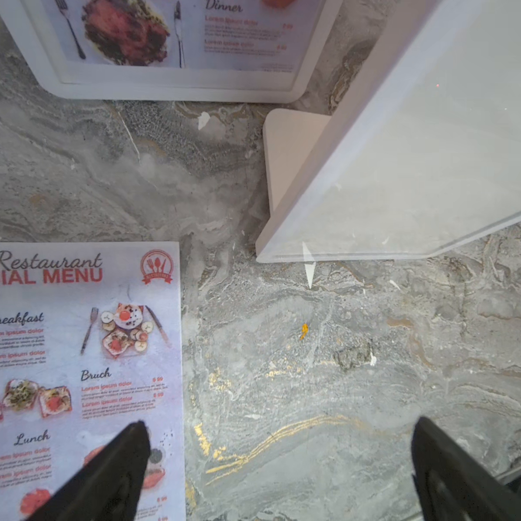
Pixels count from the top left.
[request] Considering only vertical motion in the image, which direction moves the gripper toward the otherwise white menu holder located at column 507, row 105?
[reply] up
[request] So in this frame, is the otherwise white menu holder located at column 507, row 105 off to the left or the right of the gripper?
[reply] right
